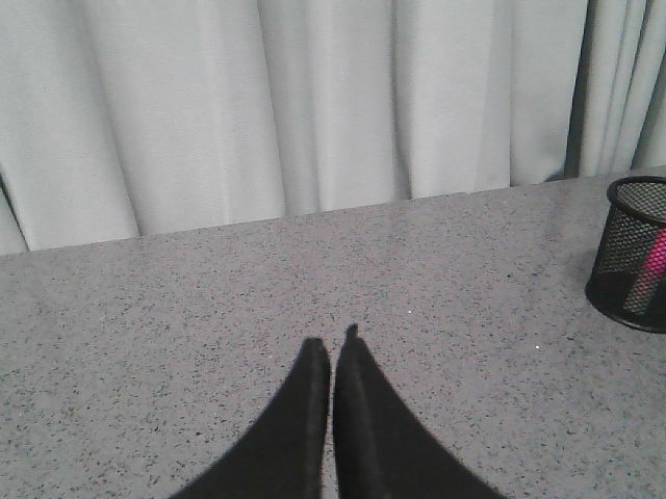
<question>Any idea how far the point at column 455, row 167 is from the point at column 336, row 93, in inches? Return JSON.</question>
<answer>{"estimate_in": 7.0}</answer>
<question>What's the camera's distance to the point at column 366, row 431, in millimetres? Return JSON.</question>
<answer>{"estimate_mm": 76}</answer>
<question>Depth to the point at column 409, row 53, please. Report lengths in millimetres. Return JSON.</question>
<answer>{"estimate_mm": 545}</answer>
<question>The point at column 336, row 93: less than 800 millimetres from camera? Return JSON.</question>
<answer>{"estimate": true}</answer>
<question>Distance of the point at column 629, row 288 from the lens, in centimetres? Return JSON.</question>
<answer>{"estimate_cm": 40.1}</answer>
